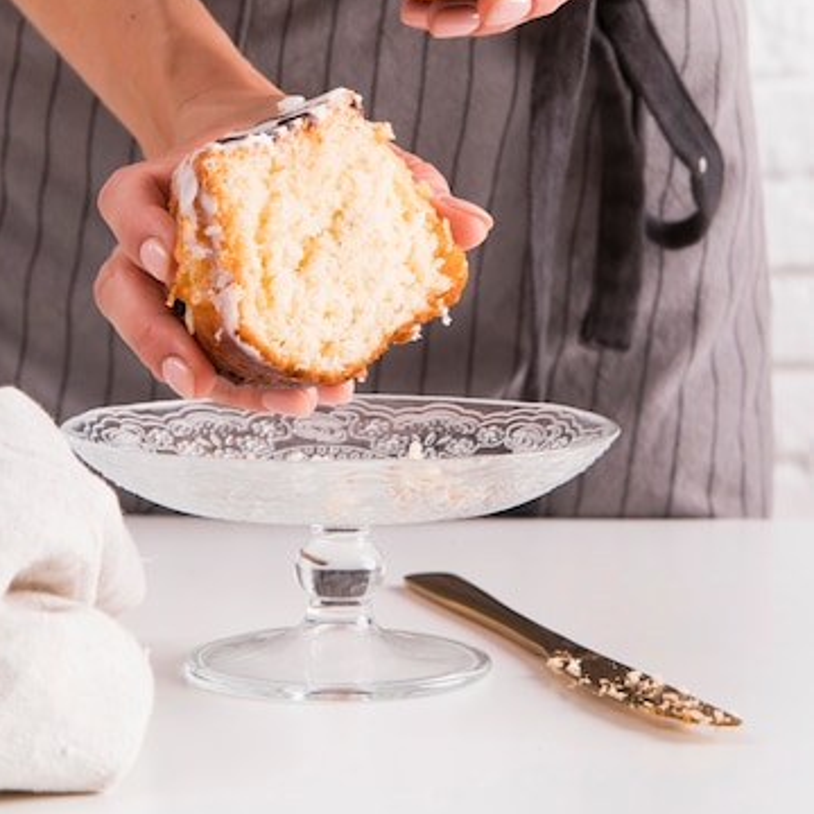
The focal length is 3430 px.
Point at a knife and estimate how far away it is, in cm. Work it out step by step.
Location: (573, 656)
Edge pixels: (405, 575), (740, 724)
Span in the image = sqrt((740 - 405)^2 + (724 - 575)^2) = 367 px
Physical span ≈ 14.5 cm
Distance from the camera = focal length * physical span / span in the image = 3430 * 14.5 / 367 = 135.5 cm
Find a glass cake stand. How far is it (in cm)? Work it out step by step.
Location: (340, 514)
Edge pixels: (100, 473), (611, 442)
Span in the image = sqrt((611 - 100)^2 + (473 - 442)^2) = 512 px
Physical span ≈ 20.7 cm
Distance from the camera = focal length * physical span / span in the image = 3430 * 20.7 / 512 = 138.7 cm
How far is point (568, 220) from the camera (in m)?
1.756
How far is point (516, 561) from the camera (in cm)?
159.1
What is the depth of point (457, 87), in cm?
172.9
